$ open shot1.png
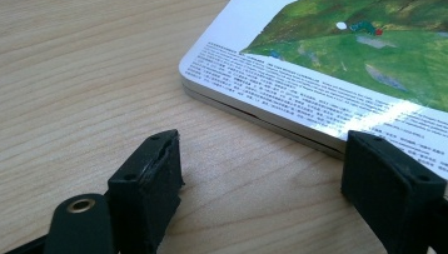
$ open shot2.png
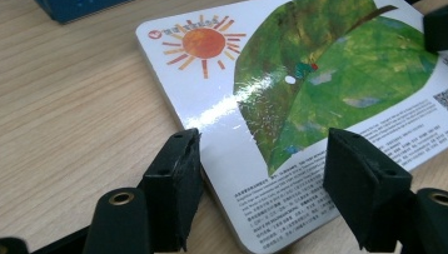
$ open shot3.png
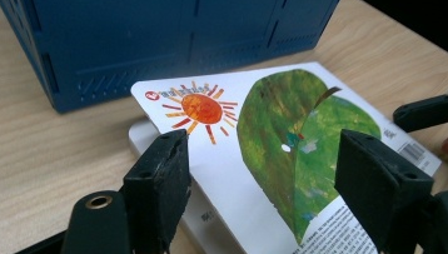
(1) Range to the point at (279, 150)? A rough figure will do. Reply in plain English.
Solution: Estimated at 148 mm.
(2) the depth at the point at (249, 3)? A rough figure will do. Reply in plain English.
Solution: Roughly 190 mm.
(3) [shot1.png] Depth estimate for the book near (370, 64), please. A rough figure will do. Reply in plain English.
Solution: About 125 mm.
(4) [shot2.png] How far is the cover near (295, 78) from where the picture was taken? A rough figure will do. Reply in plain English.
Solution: Around 130 mm.
